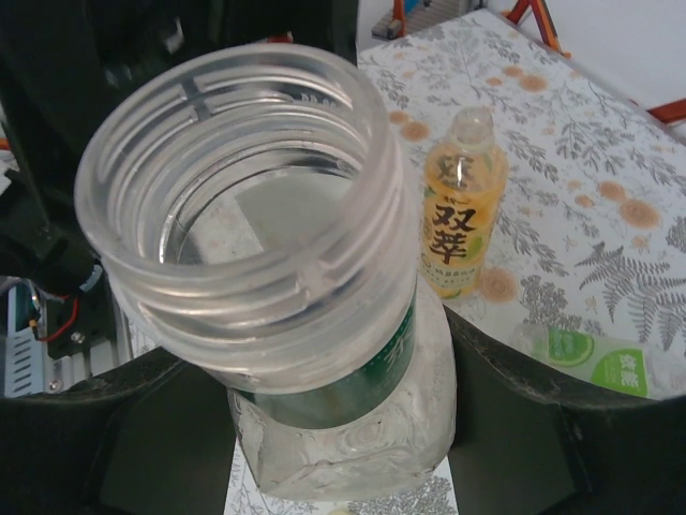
Is the surface at x=584, y=138 at less than 50 inches from the camera? (Y/N) -> Y
How far does the camera sit from the surface at x=369, y=467? Use a full sentence. -> From the lens, the surface at x=369, y=467 is about 4.0 inches away.
From the camera's point of view, which is nearer: the surface at x=36, y=362 or the surface at x=104, y=111? Use a full sentence. -> In the depth comparison of the surface at x=36, y=362 and the surface at x=104, y=111, the closer one is the surface at x=104, y=111.
Estimate depth: the surface at x=655, y=145. Use a full sentence. -> The estimated depth of the surface at x=655, y=145 from the camera is 21.0 inches.
what is distance of the surface at x=251, y=445 to the camera
Use a full sentence. -> The camera is separated from the surface at x=251, y=445 by 4.0 inches.
Check: the surface at x=433, y=184 nearer than 20 inches to camera? (Y/N) -> Y
need distance the surface at x=251, y=445 to the surface at x=584, y=138
Use a full sentence. -> The distance separating the surface at x=251, y=445 and the surface at x=584, y=138 is roughly 23.6 inches.
